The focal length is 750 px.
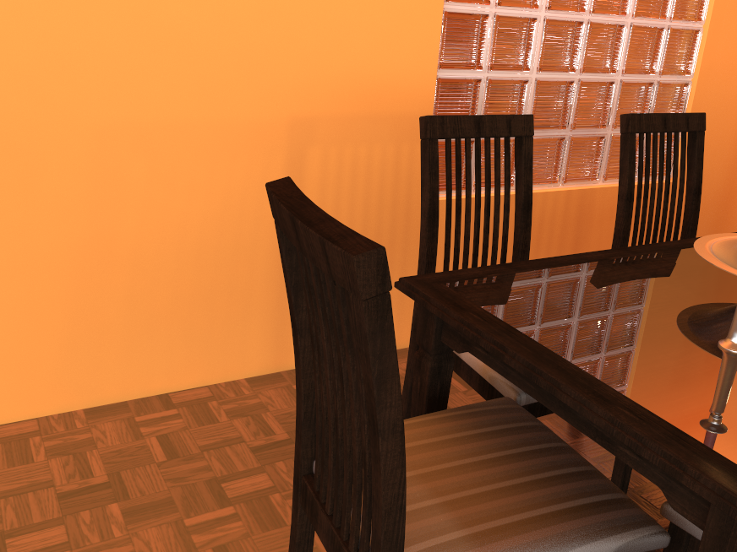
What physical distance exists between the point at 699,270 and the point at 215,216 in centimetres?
112

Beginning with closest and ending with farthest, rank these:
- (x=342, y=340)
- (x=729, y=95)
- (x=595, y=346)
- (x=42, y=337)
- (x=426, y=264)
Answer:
(x=342, y=340), (x=595, y=346), (x=426, y=264), (x=42, y=337), (x=729, y=95)

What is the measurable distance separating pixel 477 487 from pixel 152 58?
1.20 meters

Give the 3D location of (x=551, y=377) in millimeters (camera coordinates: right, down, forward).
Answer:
(235, 131, 960)

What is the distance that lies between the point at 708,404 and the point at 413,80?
4.36 ft

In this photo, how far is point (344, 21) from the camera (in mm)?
1861

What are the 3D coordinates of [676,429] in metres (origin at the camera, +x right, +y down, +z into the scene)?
(0.35, 0.18, 0.86)

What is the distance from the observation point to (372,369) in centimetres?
73

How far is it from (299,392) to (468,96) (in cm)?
136

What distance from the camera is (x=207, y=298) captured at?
194cm

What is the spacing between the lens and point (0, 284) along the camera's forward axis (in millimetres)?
1679

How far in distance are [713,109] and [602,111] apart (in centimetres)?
54

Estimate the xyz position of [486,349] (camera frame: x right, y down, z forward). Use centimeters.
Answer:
(17, 10, 106)

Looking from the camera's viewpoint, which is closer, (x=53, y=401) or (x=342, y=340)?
(x=342, y=340)

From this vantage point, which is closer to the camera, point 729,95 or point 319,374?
point 319,374

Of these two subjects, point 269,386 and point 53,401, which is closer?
point 53,401

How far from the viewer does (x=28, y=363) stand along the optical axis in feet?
5.81

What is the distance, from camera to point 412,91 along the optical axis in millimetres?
2026

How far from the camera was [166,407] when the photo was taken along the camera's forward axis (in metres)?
1.91

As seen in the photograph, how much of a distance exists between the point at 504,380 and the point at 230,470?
0.70 m

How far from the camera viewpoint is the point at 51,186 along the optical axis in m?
1.66

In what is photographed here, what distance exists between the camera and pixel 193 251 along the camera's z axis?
1876 mm

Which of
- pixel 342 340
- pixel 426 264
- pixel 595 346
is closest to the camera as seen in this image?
pixel 342 340
